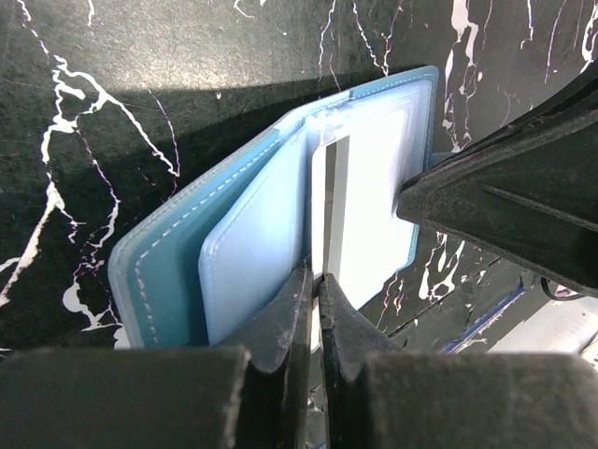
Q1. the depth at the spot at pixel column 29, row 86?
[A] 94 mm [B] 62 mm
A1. [A]

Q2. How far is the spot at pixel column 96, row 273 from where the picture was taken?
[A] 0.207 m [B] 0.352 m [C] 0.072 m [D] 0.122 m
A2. [D]

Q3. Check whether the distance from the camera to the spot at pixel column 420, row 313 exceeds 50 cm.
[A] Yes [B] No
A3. [B]

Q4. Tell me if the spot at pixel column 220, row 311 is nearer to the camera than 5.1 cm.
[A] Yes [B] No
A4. [B]

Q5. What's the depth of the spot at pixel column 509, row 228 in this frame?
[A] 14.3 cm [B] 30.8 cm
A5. [A]

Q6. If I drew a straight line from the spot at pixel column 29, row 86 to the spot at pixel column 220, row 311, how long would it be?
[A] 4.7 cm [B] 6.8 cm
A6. [B]

